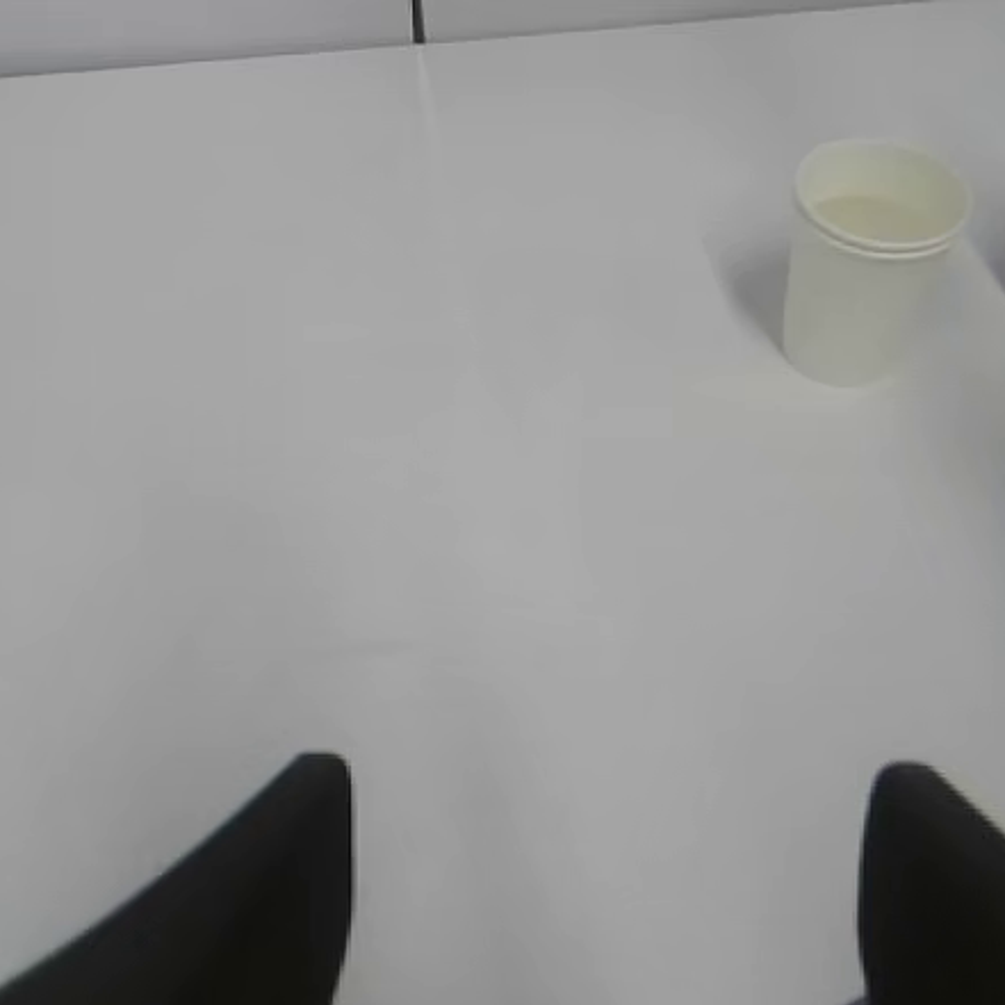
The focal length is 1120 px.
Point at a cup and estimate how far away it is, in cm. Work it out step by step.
Pixel: (880, 206)
Opposite edges: (795, 365), (906, 148)
Apparent size = √((906 − 795)² + (365 − 148)²) = 244 px
Real size ≈ 9.9 cm
Distance from the camera = focal length × real size ÷ apparent size = 1120 × 9.9 ÷ 244 = 45.4 cm
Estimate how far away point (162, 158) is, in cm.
58.2
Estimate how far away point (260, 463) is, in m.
0.448
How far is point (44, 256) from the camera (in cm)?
52.6
